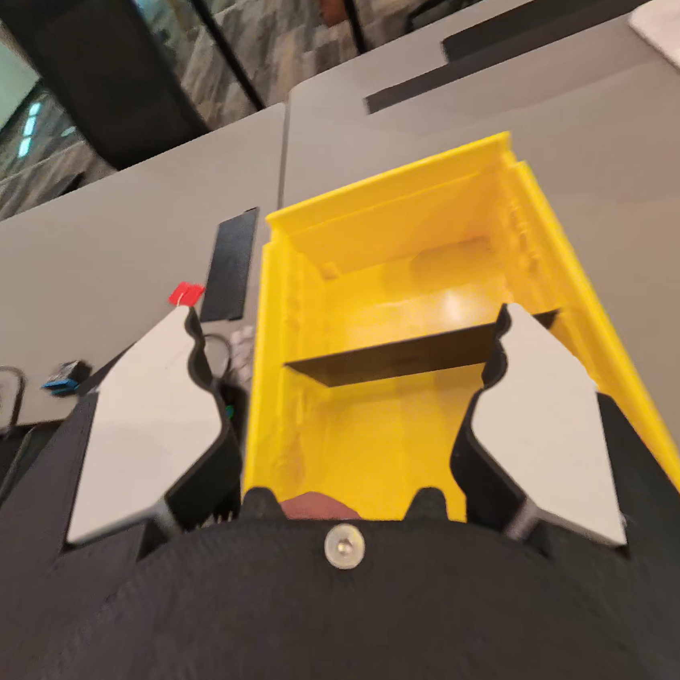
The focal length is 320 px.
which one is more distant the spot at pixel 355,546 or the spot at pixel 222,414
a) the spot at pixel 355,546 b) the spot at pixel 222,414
b
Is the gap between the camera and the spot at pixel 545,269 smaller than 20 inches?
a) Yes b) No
a
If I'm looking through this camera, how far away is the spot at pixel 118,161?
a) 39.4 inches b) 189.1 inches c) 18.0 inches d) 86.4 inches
a
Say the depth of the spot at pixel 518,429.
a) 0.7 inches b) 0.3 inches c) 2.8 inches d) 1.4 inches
c
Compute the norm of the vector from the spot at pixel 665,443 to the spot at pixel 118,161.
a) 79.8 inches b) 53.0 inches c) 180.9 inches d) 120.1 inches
b
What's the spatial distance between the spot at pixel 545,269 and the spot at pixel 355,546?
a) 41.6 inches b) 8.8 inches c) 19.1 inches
b
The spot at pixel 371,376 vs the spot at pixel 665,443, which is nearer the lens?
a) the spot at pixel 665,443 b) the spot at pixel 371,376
a
